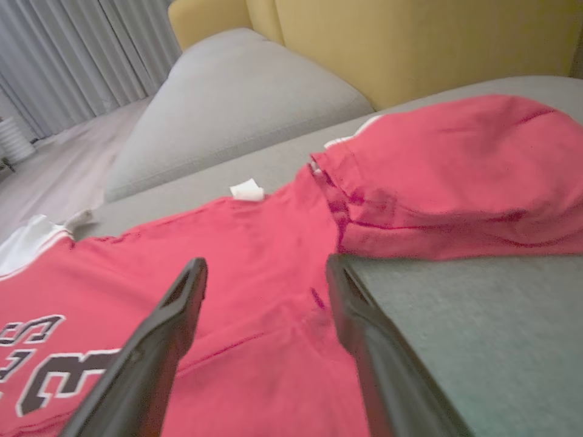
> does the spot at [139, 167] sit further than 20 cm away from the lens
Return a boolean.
True
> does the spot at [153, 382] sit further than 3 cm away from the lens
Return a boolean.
True
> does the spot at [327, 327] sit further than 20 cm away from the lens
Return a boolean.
False
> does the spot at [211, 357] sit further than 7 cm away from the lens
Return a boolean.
True
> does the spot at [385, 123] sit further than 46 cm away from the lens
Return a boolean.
False
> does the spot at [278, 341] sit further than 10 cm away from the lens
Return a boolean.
True
